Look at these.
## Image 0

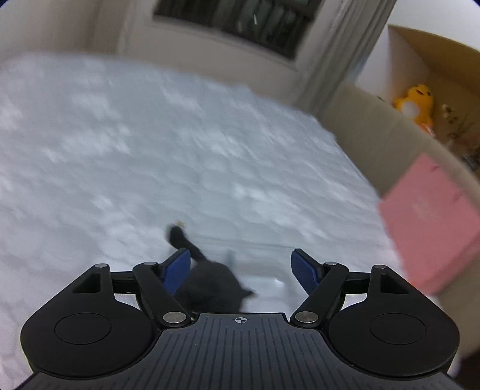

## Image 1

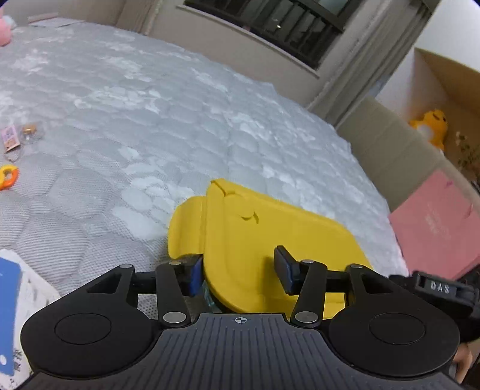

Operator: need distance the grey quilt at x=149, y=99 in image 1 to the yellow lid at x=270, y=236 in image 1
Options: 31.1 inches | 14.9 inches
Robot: 14.9 inches
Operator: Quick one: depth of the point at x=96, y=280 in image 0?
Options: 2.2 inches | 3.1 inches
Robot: 3.1 inches
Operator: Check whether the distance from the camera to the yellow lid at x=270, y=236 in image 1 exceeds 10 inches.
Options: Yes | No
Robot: No
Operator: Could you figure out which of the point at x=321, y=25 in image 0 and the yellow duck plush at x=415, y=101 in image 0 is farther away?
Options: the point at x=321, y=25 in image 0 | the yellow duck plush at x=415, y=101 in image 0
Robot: the point at x=321, y=25 in image 0
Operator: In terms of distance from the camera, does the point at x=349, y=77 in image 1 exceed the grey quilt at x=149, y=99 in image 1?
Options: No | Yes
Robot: Yes
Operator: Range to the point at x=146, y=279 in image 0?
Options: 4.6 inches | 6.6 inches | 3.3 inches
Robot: 3.3 inches
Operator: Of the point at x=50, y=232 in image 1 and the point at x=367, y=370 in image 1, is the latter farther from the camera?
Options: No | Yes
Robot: No
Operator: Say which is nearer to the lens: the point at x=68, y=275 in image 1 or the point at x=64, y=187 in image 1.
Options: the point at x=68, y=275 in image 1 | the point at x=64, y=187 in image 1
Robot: the point at x=68, y=275 in image 1
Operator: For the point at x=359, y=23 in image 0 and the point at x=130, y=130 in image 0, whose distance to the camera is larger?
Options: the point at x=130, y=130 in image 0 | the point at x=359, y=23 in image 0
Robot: the point at x=359, y=23 in image 0
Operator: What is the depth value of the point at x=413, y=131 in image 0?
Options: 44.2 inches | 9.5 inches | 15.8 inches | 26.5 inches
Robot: 26.5 inches
